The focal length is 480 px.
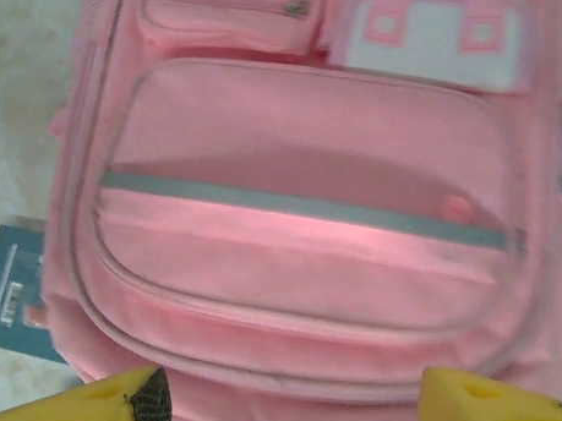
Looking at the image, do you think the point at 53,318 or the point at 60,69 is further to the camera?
the point at 60,69

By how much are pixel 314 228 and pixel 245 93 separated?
0.09 m

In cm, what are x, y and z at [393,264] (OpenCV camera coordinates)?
(5.5, 2.7, 23.6)

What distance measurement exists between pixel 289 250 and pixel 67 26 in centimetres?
32.7

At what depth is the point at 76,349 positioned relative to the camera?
247 mm

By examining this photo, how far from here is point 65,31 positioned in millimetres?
431

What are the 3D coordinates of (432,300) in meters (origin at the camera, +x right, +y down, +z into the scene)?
(0.073, 0.044, 0.231)

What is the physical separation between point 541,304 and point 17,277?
36.3 cm

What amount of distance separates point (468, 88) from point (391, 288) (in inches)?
5.05

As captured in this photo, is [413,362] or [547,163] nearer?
[413,362]

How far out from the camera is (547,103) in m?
0.29

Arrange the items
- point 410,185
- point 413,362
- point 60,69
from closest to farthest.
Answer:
point 413,362 < point 410,185 < point 60,69

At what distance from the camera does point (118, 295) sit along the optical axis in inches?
9.94

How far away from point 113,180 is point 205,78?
0.08 meters

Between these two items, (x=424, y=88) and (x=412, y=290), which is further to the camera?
(x=424, y=88)

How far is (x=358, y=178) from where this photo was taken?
10.42 inches

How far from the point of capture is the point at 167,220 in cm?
24.9

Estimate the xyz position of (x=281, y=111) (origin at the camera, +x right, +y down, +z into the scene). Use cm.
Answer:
(0.0, -5.6, 27.4)

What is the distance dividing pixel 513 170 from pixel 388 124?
7.7cm

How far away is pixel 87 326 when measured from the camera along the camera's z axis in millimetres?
252

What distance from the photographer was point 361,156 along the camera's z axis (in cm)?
26.8

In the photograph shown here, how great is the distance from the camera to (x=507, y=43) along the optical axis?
28.2 cm

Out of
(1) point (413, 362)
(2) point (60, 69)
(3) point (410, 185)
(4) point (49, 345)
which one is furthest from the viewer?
(2) point (60, 69)
